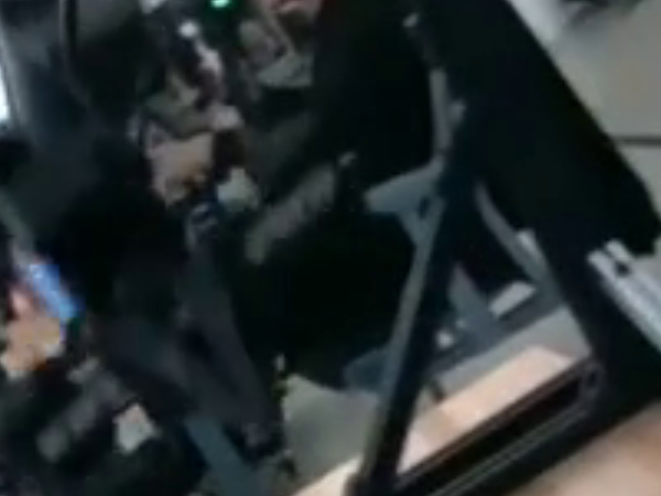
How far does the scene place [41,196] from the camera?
467 millimetres

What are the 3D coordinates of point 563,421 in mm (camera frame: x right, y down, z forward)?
(153, 118, 755)

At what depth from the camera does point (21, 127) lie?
1.586ft

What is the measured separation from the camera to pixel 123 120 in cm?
47.8

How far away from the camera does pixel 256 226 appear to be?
1.490 feet

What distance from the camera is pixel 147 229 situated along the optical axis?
0.458 m

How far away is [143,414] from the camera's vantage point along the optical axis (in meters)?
0.453

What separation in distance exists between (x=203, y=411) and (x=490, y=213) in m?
0.342

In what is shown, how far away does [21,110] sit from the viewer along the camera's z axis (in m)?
0.479

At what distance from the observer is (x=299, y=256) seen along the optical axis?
462 mm

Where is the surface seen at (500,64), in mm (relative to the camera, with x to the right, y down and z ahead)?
(97, -107, 693)
